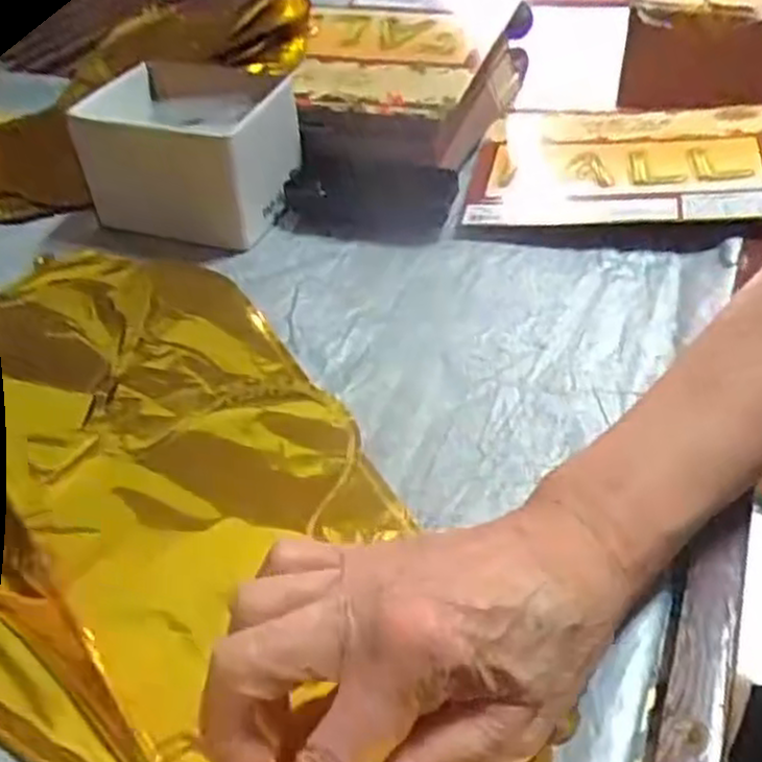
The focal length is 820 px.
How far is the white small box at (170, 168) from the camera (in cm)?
53.9
